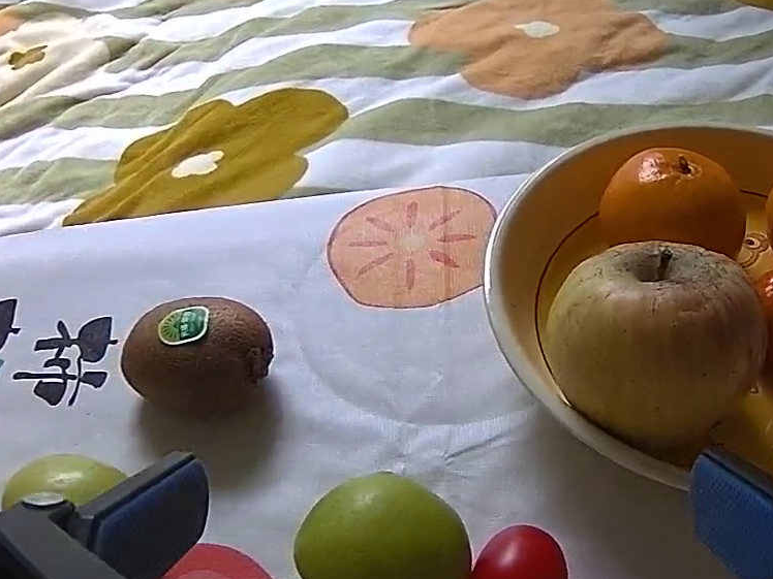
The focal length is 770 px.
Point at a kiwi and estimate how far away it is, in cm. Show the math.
Position in the image: (198, 354)
Edge pixels: (179, 415), (214, 296)
Size in pixels = sqrt((214 - 179)**2 + (415 - 296)**2) = 124 px
Actual size ~ 4.8 cm
Distance = focal length * actual size / size in pixels = 770 * 4.8 / 124 = 29.8 cm
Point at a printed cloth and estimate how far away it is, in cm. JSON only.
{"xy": [359, 385], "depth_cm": 30.1}
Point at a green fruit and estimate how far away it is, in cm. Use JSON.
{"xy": [380, 558], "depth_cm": 20.6}
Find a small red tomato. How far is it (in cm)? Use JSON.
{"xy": [519, 578], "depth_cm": 21.7}
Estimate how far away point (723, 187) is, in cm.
29.0
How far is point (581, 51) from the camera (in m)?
0.821
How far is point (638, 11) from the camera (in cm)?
87.7
